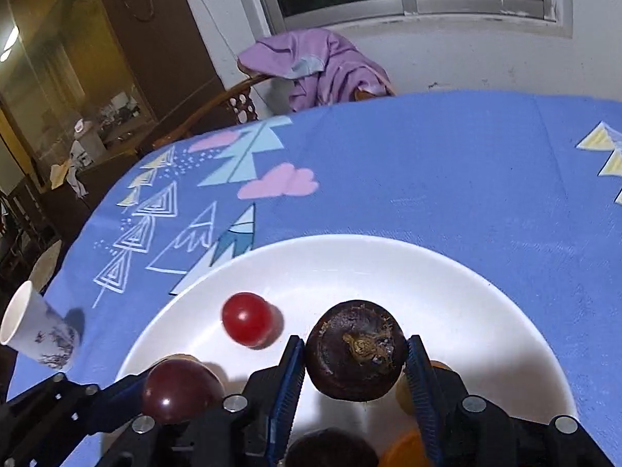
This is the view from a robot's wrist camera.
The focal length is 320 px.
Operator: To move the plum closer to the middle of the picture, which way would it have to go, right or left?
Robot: right
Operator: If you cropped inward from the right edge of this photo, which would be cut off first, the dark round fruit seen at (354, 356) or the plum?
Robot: the dark round fruit
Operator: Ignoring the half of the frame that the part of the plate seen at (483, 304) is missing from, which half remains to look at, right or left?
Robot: right
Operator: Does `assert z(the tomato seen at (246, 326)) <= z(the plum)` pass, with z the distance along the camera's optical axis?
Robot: no
